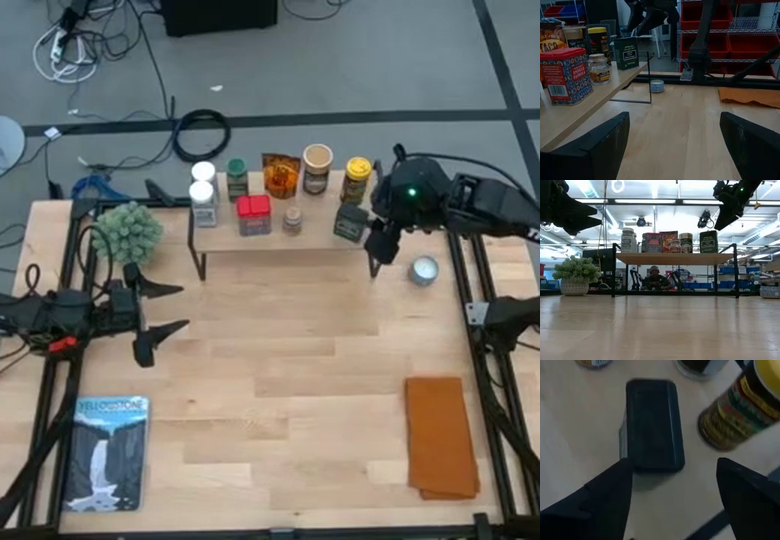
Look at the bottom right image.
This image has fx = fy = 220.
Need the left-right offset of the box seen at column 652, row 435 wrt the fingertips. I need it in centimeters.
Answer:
1.2 centimeters left
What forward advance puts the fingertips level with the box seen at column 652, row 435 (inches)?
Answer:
0.6 inches
